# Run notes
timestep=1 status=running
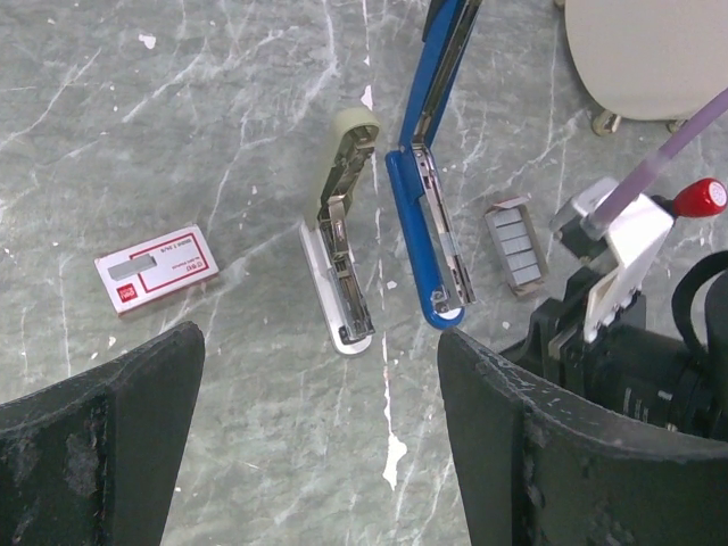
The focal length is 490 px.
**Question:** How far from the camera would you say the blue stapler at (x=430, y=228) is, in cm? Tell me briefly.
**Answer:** Around 39.4 cm.

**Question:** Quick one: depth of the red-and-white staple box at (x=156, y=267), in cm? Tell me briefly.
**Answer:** Approximately 30.9 cm.

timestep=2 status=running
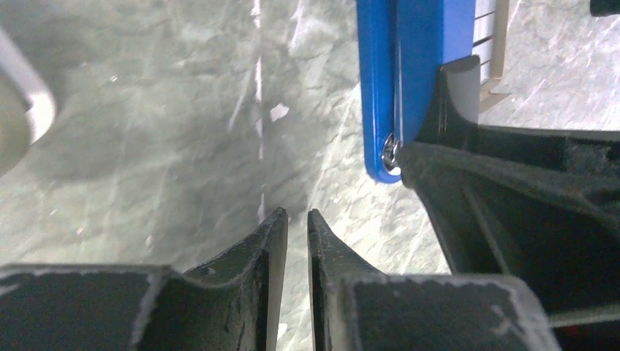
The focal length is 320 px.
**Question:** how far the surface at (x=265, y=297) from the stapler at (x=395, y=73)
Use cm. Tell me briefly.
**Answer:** ~11.1 cm

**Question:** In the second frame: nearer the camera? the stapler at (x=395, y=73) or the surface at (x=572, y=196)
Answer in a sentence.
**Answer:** The surface at (x=572, y=196) sits closer.

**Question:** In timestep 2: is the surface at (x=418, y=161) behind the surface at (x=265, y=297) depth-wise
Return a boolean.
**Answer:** True

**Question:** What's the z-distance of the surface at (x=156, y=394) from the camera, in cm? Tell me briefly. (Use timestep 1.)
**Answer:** Somewhere near 10.9 cm.

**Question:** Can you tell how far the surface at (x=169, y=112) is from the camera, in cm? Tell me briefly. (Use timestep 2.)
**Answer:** 11.2 cm.

